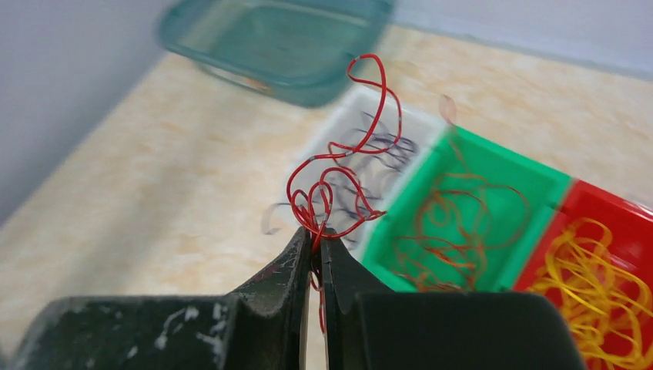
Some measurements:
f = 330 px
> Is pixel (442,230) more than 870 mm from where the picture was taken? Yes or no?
no
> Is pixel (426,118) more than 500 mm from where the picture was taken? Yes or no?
no
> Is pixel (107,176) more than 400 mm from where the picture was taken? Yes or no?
yes
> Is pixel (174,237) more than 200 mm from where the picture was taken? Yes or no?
yes
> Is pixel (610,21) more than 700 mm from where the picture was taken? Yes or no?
no
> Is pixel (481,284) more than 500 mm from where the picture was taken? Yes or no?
no
